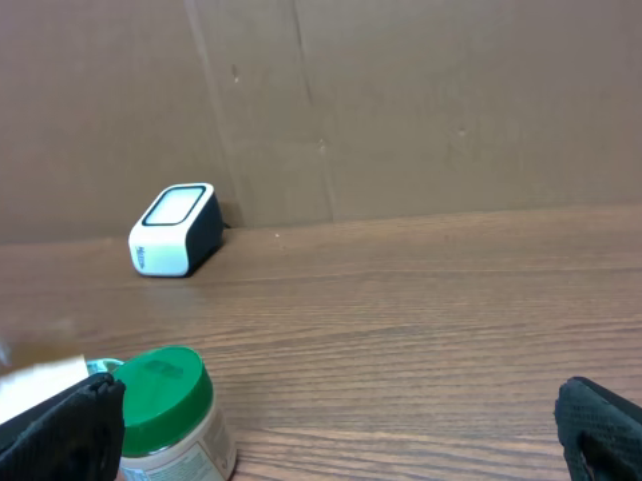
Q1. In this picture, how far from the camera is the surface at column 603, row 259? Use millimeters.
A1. approx. 445 mm

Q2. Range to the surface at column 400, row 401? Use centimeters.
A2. approx. 32.7 cm

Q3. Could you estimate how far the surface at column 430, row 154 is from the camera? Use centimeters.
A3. approx. 58.5 cm

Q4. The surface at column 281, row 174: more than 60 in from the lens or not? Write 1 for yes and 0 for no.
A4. 0

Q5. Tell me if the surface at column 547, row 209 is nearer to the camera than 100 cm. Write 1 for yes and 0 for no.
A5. 1

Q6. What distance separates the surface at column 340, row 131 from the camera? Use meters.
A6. approx. 0.601 m

